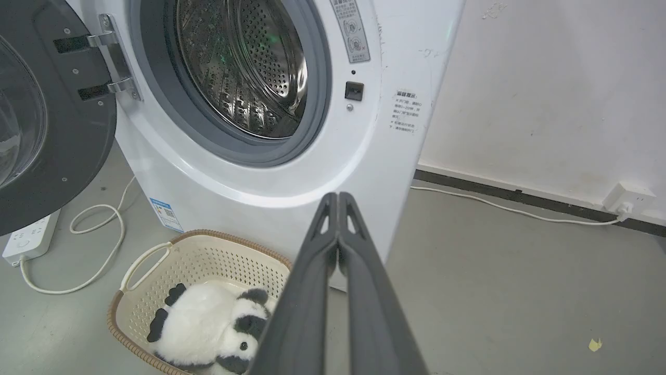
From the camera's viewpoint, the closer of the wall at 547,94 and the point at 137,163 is the point at 137,163.
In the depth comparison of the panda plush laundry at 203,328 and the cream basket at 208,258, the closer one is the panda plush laundry.
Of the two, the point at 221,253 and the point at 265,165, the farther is the point at 221,253.
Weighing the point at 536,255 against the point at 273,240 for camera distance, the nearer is the point at 273,240.
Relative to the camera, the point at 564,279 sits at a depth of 65.0 cm.
